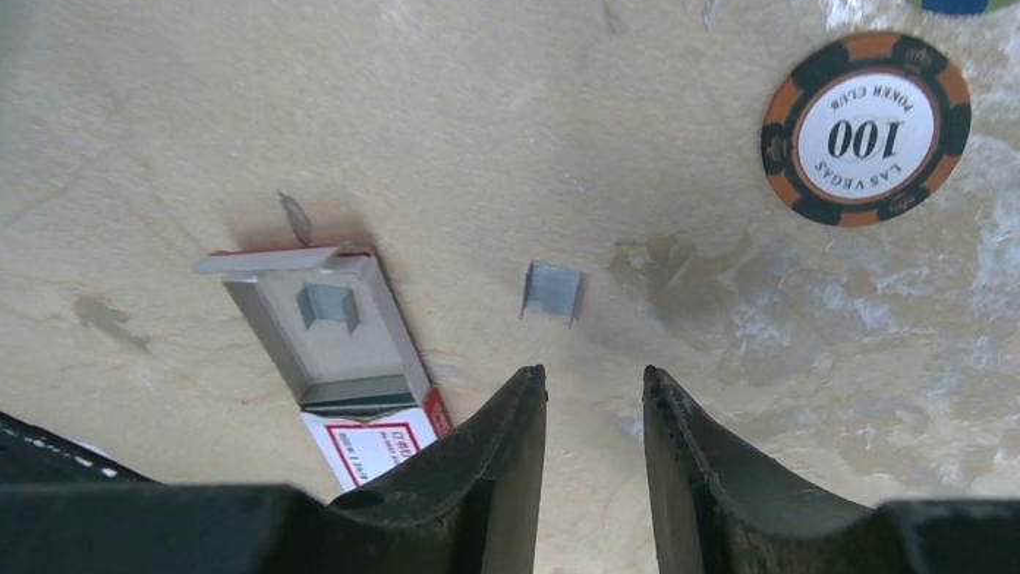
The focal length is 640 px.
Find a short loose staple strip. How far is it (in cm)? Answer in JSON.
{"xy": [551, 292], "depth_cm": 16.0}
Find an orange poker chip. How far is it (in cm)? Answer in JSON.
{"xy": [865, 128], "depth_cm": 12.6}
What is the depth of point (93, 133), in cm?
14.8
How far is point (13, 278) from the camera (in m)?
0.18
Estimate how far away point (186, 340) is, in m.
0.18
